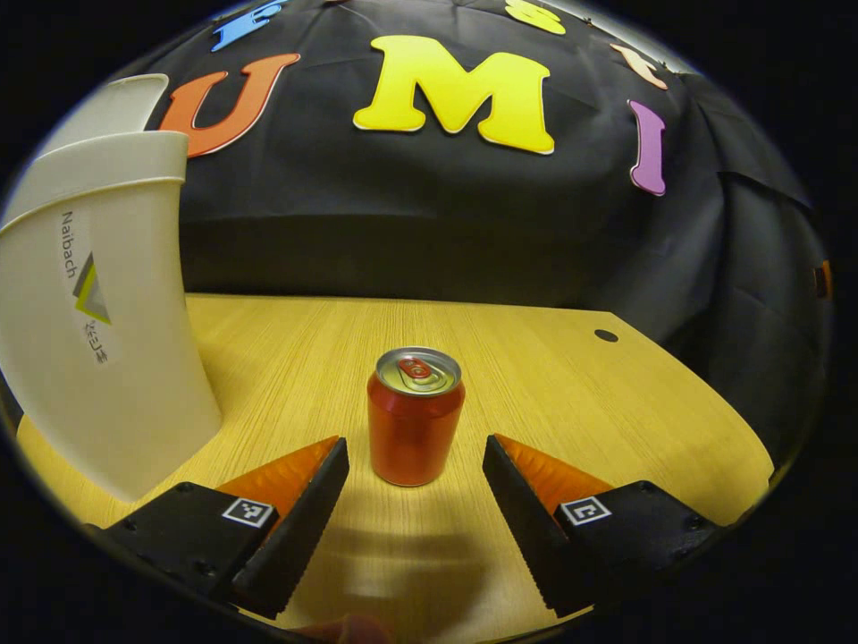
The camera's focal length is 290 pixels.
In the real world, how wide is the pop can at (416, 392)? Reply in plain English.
The width of the pop can at (416, 392) is 5.5 centimetres.
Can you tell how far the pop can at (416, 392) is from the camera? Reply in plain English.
The range from the camera to the pop can at (416, 392) is 15.4 centimetres.
